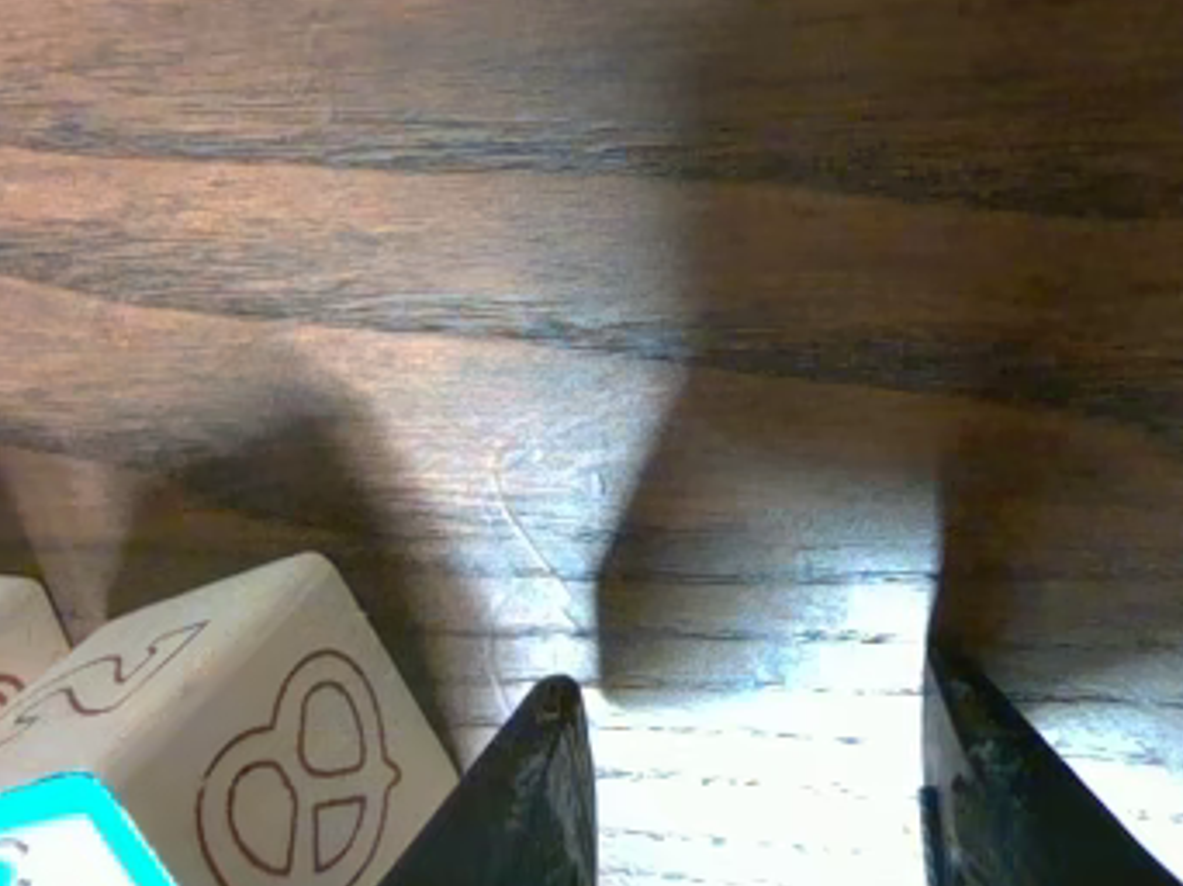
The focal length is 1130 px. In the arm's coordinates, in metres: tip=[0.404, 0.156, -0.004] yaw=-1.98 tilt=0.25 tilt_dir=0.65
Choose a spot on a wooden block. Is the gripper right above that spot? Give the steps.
Wooden block: pixel (178, 808)
Spot straight below the gripper: (740, 716)
Error right in the picture ≈ -0.037 m
Error up in the picture ≈ 0.005 m (as if seen from straight overhead; perspective puts the point's pixel below the landing spot)
Picture right, in the arm's axes = (cos(yaw), sin(yaw)) = (cos(-1.98), sin(-1.98)) = (-0.398, -0.917)
Picture up, in the arm's axes = (-sin(yaw), cos(yaw)) = (0.917, -0.398)
Move = error right × picture right + error up × picture up = -0.037 × (-0.398, -0.917) + 0.005 × (0.917, -0.398) = (0.019, 0.032) m
Target = tip + move = (0.404, 0.156) + (0.019, 0.032) = (0.423, 0.188) m
Distance to move = √(0.019² + 0.032²) = 0.037 m
Lined up (within 0.02 m)? 0.037 ≥ 0.02, so no
